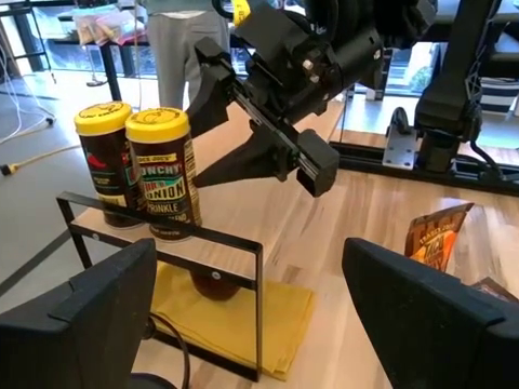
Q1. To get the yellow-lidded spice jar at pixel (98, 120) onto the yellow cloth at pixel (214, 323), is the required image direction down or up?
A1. down

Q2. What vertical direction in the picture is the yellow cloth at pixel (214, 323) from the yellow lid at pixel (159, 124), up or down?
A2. down

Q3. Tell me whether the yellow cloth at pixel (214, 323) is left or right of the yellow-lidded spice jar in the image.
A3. right

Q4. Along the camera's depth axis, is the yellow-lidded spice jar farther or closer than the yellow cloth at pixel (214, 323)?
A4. closer

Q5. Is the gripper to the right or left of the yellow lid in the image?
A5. right

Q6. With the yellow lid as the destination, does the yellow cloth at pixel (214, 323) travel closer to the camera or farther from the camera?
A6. closer

